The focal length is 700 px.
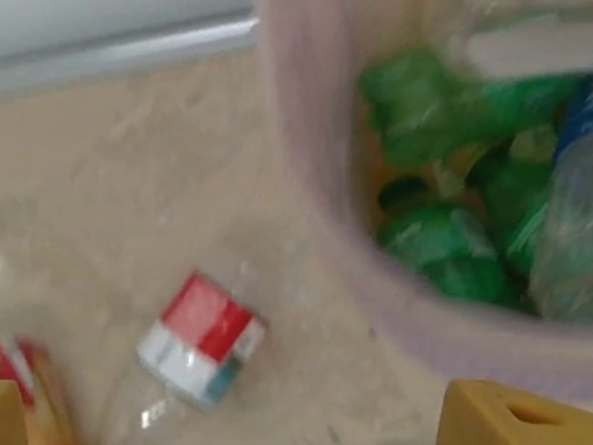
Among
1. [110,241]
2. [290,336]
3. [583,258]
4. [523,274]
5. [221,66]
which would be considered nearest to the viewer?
[583,258]

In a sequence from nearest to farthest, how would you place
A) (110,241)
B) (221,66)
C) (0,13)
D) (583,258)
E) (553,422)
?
(553,422)
(583,258)
(110,241)
(221,66)
(0,13)

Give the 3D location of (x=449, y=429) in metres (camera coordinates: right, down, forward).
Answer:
(0.020, 0.027, 0.095)

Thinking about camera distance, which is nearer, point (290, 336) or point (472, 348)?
point (472, 348)

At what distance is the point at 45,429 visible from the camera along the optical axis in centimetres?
43.5

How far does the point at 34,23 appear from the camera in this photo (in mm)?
696

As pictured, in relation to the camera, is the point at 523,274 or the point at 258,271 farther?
the point at 258,271

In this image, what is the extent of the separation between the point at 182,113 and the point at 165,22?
0.170m

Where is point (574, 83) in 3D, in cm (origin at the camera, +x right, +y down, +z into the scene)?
(13.3, -6.7, 34.3)

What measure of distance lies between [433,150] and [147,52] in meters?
0.341

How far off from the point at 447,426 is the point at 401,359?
38.0cm

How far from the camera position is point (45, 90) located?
2.059ft

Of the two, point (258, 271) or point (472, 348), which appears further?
point (258, 271)

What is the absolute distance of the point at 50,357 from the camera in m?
0.506

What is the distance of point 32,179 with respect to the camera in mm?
584

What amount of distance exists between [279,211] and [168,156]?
0.111m

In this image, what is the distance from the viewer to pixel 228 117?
57.8cm

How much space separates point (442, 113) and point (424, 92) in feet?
0.049

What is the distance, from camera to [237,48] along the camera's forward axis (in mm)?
609

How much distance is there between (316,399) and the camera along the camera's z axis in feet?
1.529

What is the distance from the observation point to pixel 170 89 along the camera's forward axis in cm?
60.2

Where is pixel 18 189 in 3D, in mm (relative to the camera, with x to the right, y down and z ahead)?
(-241, -28, 582)

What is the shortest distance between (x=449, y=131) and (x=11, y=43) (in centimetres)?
54.2
